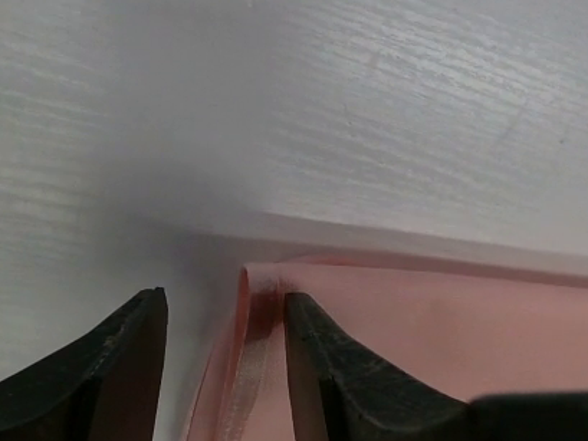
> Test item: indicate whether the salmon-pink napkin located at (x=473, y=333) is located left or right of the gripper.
right
